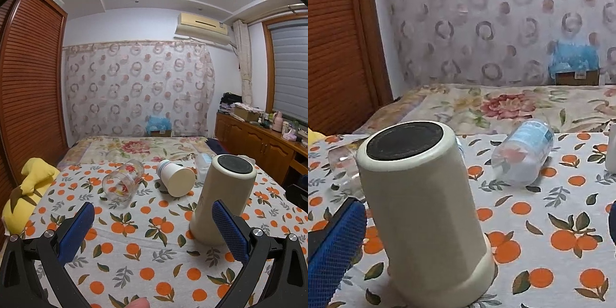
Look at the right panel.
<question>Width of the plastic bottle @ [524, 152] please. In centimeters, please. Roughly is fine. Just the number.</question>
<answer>6</answer>
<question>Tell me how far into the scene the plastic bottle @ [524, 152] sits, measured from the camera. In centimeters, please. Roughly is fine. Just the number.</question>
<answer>33</answer>
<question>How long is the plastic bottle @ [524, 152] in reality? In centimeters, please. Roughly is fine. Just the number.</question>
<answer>9</answer>
